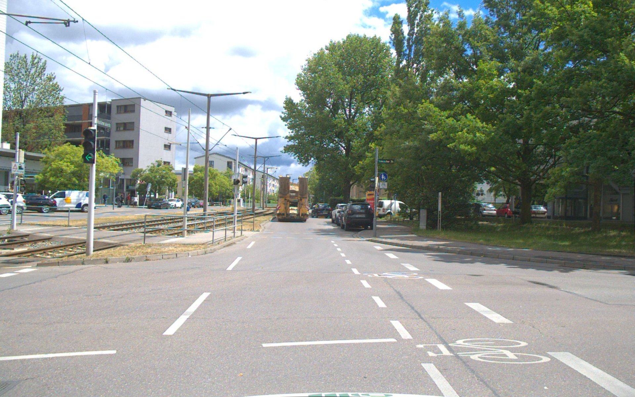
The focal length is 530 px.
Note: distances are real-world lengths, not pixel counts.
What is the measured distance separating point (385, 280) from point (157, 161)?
232 feet

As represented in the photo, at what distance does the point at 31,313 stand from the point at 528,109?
20165 millimetres

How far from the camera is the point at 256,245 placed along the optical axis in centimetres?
1935

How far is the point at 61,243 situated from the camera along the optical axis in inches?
780

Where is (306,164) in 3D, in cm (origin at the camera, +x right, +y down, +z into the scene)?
(-197, -360, 6638)

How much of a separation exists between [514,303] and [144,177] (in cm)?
7249

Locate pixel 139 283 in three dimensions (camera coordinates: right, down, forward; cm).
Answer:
(-343, 158, 1001)

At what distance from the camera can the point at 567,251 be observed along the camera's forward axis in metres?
17.9

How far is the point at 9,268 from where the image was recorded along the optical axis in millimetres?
11679

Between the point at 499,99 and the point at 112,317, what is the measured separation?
21684 millimetres

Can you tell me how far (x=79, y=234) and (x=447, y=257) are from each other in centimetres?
1543

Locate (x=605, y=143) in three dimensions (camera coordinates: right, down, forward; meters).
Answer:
(9.34, -1.63, 17.66)

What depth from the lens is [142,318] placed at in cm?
704

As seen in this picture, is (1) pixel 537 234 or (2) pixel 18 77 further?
(2) pixel 18 77

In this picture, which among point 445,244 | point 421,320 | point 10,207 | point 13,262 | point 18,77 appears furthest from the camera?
point 18,77

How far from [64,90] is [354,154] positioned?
43491 mm

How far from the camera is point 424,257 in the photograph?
16.4m

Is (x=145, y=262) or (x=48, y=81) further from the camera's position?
(x=48, y=81)

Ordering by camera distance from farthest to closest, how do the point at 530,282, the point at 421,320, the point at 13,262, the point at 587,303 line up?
1. the point at 13,262
2. the point at 530,282
3. the point at 587,303
4. the point at 421,320

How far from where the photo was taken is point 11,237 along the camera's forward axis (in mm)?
21921

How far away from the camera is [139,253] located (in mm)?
14352

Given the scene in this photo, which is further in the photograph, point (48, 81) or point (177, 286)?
point (48, 81)

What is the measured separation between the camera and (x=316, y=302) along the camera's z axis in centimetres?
845
